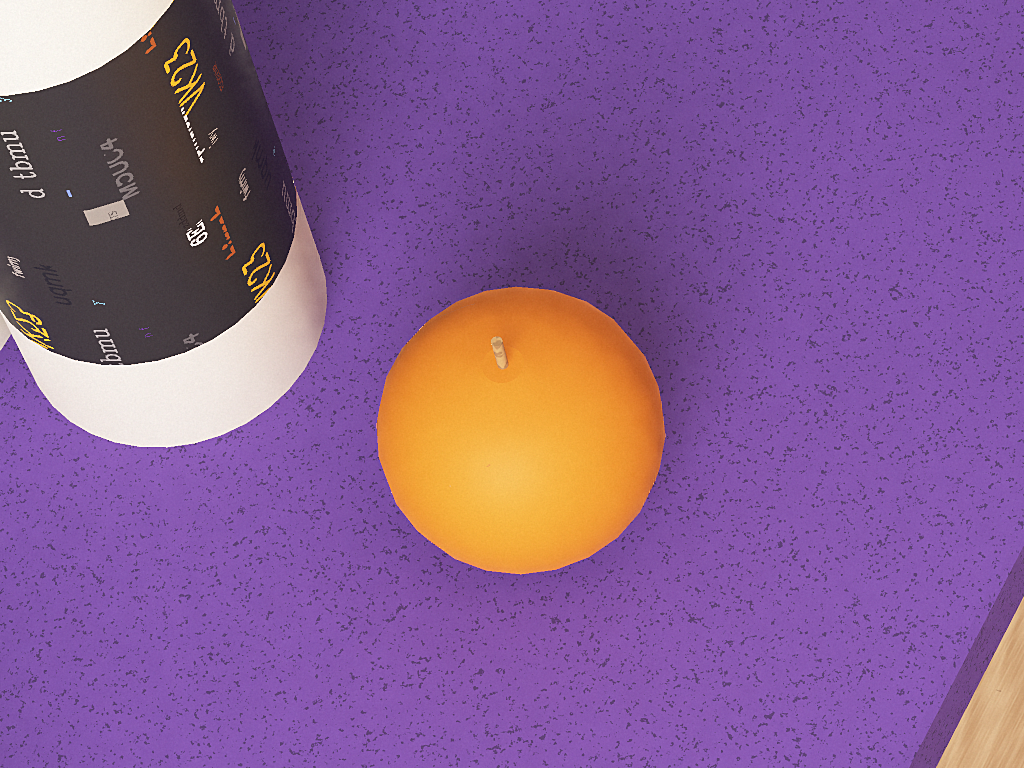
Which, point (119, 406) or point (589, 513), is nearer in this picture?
point (589, 513)

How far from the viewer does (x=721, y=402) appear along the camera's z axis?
2.674ft

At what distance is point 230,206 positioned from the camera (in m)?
0.766

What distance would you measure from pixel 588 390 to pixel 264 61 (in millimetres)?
170

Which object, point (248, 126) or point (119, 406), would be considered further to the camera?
point (119, 406)

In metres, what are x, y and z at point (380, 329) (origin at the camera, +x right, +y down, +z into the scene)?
(-0.032, -0.013, 0.837)

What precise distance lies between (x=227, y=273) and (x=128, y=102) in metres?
0.076

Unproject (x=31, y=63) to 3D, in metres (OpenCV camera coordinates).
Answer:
(-0.096, -0.064, 0.692)

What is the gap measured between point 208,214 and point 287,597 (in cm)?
9.9

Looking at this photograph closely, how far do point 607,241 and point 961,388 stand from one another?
0.095 m

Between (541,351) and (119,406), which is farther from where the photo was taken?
(119,406)

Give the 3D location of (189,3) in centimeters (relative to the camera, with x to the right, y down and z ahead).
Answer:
(-6.7, -7.9, 71.3)

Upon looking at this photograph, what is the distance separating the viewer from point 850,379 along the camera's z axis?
0.813 meters

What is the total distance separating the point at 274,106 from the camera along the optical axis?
874 millimetres

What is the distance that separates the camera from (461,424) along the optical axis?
29.74 inches

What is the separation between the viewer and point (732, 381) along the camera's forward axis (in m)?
0.817

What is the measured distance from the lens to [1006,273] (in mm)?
822

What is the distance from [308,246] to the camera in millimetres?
822

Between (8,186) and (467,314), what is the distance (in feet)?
0.353

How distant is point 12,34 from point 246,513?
6.75 inches

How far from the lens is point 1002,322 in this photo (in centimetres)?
81.6
